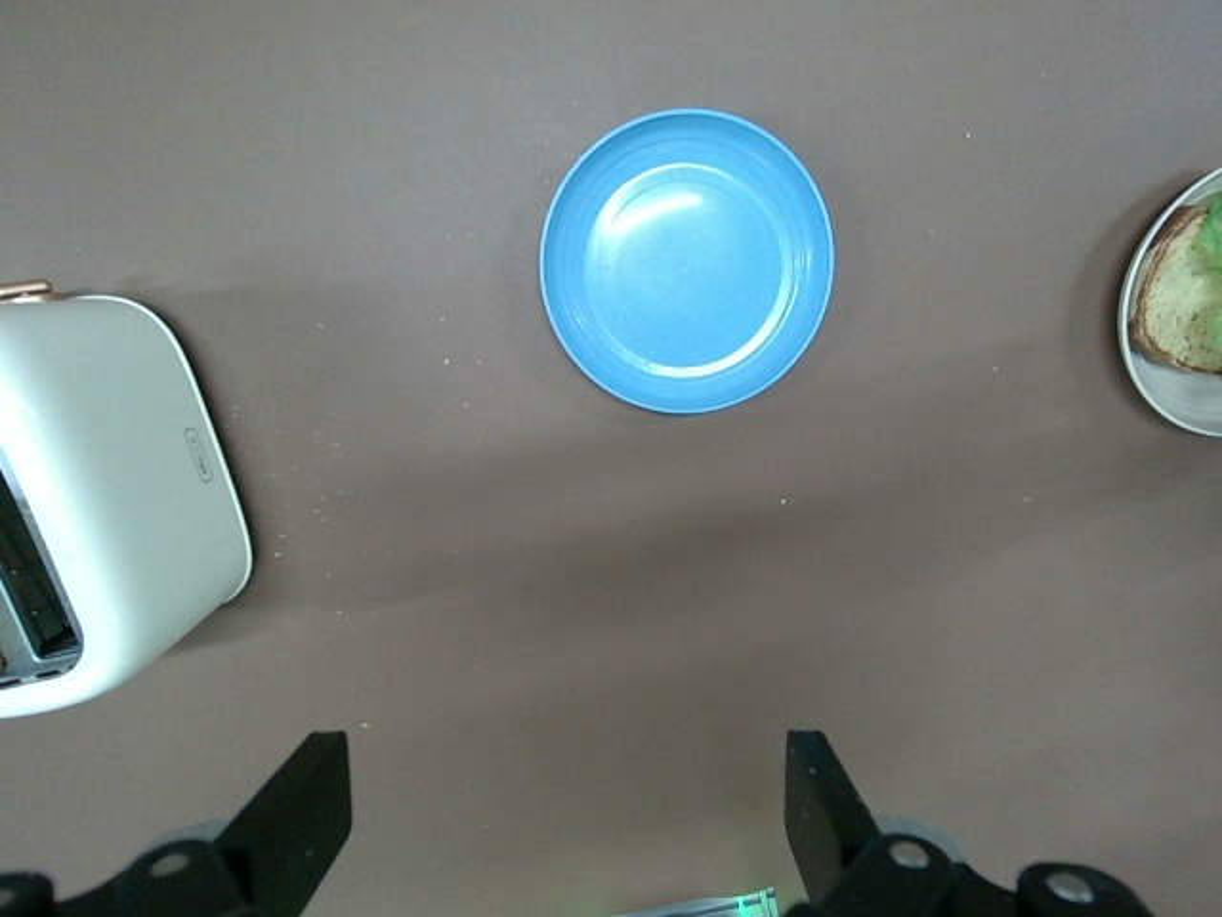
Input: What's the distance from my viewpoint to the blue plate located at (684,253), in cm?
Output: roughly 50.7 centimeters
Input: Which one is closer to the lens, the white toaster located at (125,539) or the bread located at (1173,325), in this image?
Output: the white toaster
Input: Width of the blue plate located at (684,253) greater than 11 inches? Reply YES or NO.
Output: NO
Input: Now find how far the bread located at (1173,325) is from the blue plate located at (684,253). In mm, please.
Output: roughly 346 millimeters
